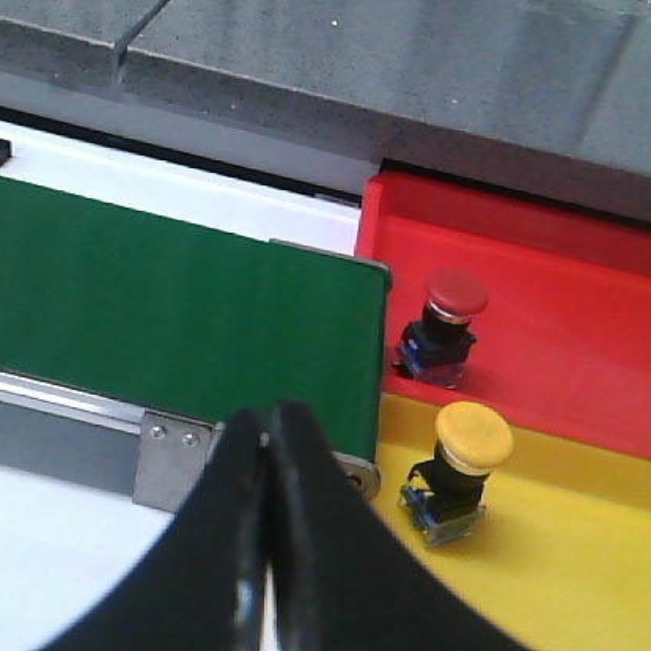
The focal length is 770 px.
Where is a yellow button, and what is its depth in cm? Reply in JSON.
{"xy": [474, 431], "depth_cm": 37.2}
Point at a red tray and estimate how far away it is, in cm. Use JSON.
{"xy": [626, 337], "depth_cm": 57.2}
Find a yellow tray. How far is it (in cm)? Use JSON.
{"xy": [599, 549], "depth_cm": 42.1}
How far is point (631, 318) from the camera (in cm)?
59.2
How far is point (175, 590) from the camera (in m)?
0.07
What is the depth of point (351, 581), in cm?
7.0
